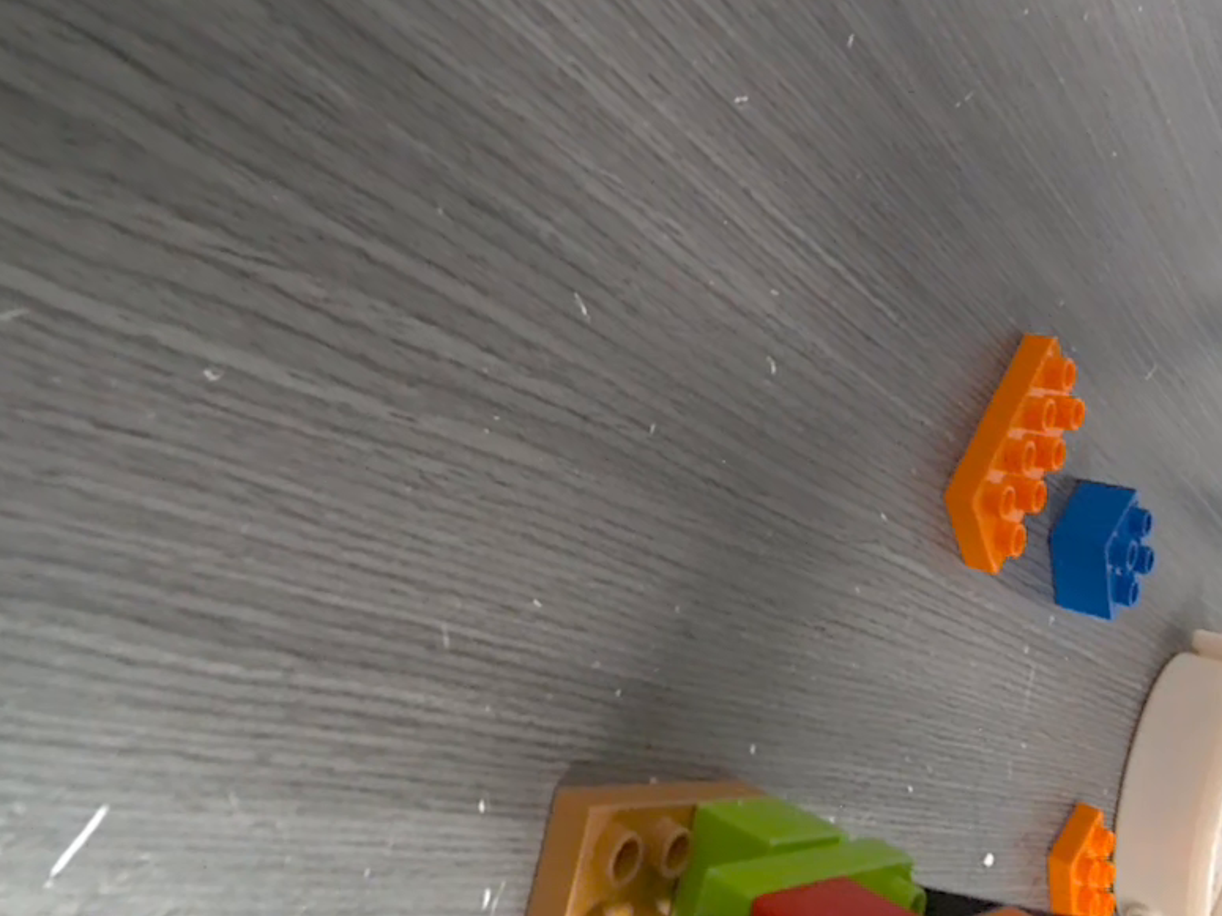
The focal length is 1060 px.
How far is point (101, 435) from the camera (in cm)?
12.9
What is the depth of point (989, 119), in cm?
29.2
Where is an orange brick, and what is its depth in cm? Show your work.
Position in the image: (1014, 456)
Edge pixels: (966, 562), (1061, 352)
Apparent size = √((1061 − 966)² + (562 − 352)²) = 230 px
Physical size ≈ 6.8 cm
Distance from the camera = focal length × physical size ÷ apparent size = 1060 × 6.8 ÷ 230 = 31.3 cm
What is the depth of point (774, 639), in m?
0.248
